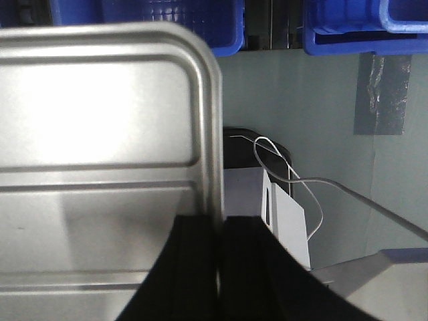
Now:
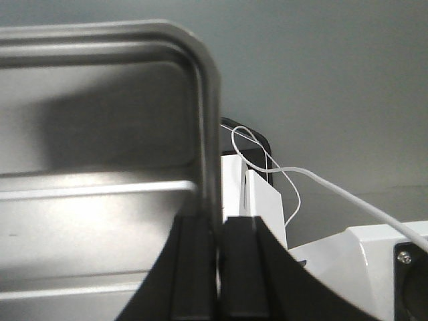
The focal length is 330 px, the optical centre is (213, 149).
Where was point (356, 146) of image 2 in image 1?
[385, 163]
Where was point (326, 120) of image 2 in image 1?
[354, 135]
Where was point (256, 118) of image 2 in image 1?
[282, 130]
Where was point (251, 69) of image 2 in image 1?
[279, 82]
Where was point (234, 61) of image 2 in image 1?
[262, 73]
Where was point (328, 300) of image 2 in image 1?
on the gripper
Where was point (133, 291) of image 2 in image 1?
hidden
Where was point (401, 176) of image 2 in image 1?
out of view
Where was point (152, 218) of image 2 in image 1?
hidden
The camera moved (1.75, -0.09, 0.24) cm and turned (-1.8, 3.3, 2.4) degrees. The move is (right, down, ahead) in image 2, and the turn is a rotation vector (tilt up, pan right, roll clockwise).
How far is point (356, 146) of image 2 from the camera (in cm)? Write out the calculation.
Match in image 1: (385, 163)
Lens distortion: small
With the camera's turn undone = (385, 163) rotated by (1.8, -3.3, -2.4) degrees = (362, 146)
Shift in x = 362 - 356 = 6 px, too small to triangulate
Depth ≈ 98.5 cm
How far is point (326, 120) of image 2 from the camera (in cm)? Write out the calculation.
Match in image 1: (354, 135)
Lens distortion: small
With the camera's turn undone = (354, 135) rotated by (1.8, -3.3, -2.4) degrees = (331, 120)
Shift in x = 331 - 326 = 5 px, too small to triangulate
Depth ≈ 95.1 cm
